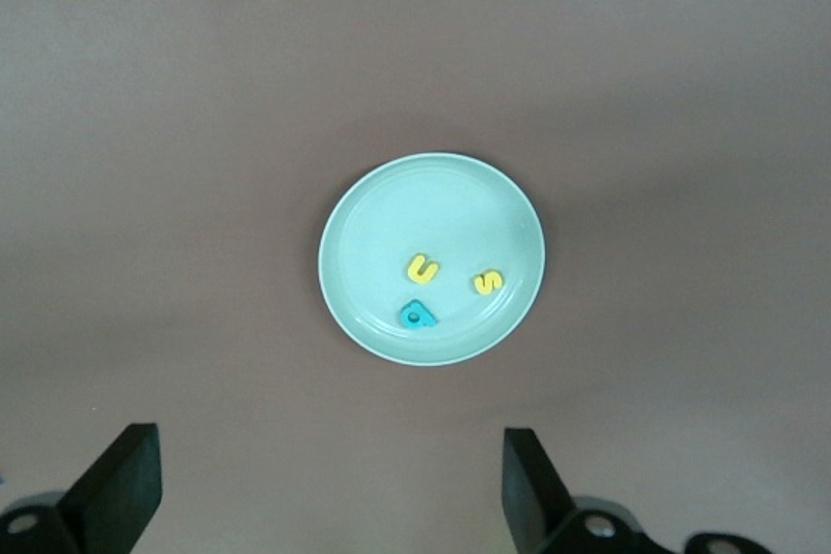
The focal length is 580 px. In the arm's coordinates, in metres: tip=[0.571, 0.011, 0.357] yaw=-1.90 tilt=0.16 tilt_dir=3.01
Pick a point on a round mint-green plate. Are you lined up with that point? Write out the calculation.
Round mint-green plate: at (359, 211)
Where the gripper would land: (345, 190)
Gap right in the picture: about 0.010 m
Gap up in the picture: about -0.021 m
Picture right, in the arm's axes = (cos(yaw), sin(yaw)) = (cos(-1.90), sin(-1.90)) = (-0.323, -0.946)
Picture up, in the arm's axes = (-sin(yaw), cos(yaw)) = (0.946, -0.323)
Move = gap right * picture right + gap up * picture up = 0.010 * (-0.323, -0.946) + (-0.021) * (0.946, -0.323) = (-0.023, -0.003) m
New position = tip + move = (0.571, 0.011) + (-0.023, -0.003) = (0.548, 0.008) m
Distance to move = sqrt((-0.023)^2 + (-0.003)^2) = 0.023 m
Lined up (within 0.02 m)? 0.023 >= 0.02, so no
